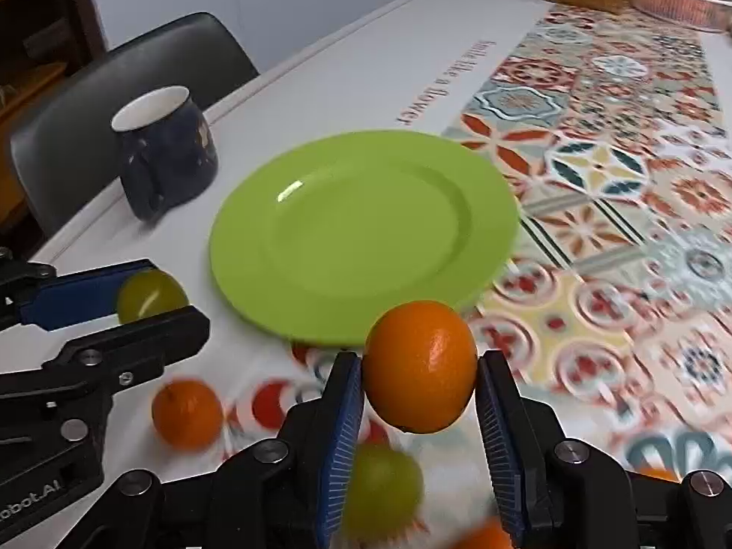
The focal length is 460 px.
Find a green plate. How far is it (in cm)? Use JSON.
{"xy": [352, 226], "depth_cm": 33.4}
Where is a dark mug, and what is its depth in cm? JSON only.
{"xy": [169, 155], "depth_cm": 34.0}
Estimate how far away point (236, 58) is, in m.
0.582
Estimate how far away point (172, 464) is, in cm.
20.7
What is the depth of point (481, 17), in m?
0.721
